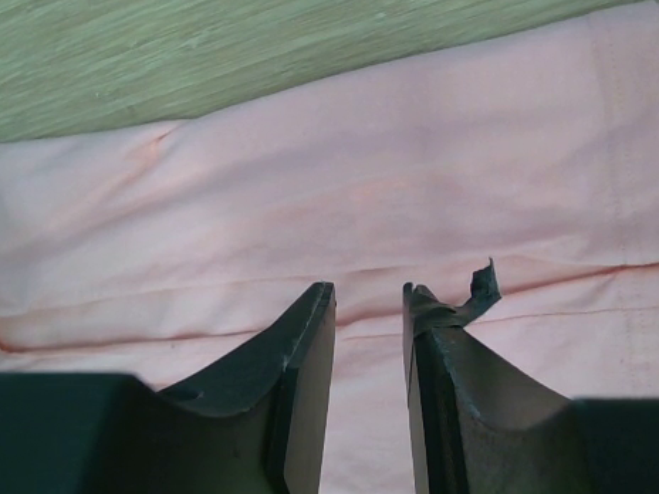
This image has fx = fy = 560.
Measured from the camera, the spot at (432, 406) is 8.8 cm away.
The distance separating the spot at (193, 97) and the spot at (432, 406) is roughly 25.4 cm.
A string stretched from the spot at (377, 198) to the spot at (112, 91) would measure 16.5 cm.
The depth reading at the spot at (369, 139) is 26.7 cm.
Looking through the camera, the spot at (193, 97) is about 30.1 cm away.
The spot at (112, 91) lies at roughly 32.0 cm from the camera.
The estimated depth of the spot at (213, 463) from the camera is 5.2 cm.
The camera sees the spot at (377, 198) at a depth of 27.1 cm.
